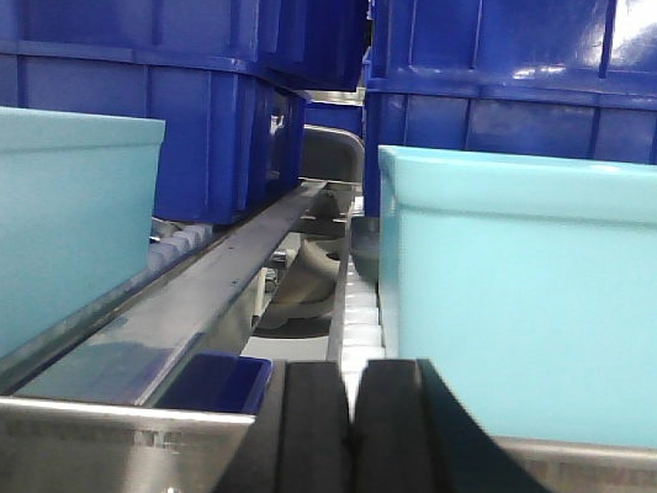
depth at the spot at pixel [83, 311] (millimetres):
359
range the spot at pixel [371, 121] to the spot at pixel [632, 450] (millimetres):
488
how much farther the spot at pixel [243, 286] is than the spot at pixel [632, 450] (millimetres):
205
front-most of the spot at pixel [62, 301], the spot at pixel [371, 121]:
spot at pixel [62, 301]
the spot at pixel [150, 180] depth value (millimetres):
437
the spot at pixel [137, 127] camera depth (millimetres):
392
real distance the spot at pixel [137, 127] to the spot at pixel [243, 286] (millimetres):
129
